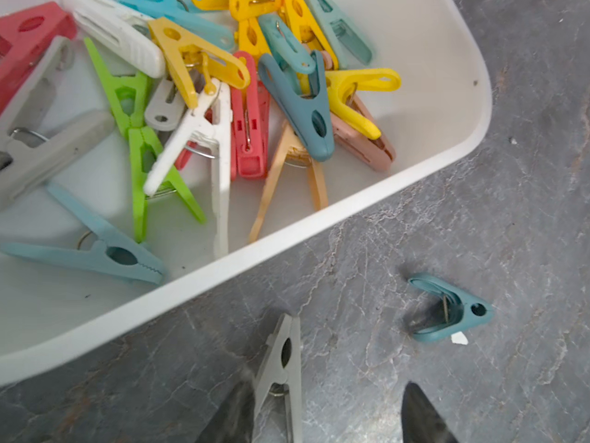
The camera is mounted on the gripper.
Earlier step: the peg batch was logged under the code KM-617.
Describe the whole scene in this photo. A white tub holds a jumble of plastic clothes pegs in many colours, including yellow, green, red, white and blue. Two more pegs, one grey and one teal, lie outside it on a grey, marbled surface. Dark gripper tips show at the bottom edge.
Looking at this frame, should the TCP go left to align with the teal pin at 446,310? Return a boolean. false
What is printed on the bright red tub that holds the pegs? The tub is white, not red.
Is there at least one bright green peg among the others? Yes, there is.
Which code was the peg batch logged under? The peg batch was logged under KM-617.
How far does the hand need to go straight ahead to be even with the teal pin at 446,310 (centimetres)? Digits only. 7.4
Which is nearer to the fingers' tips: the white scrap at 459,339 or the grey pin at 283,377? grey pin
